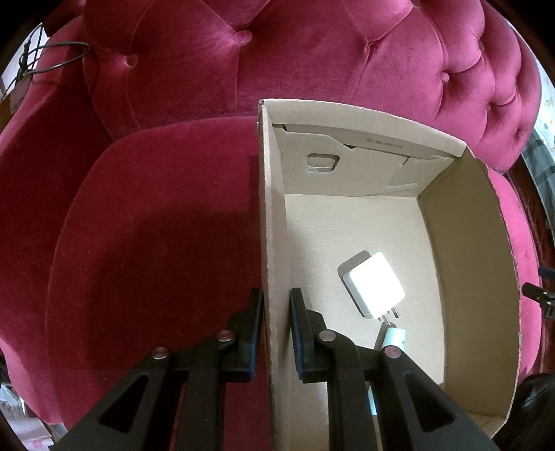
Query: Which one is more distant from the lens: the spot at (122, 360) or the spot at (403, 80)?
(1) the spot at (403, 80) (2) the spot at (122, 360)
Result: (1)
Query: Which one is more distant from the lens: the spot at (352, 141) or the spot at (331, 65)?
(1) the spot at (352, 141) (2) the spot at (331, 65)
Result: (2)
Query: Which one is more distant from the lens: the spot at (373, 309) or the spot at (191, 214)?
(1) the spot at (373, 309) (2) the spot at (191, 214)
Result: (2)
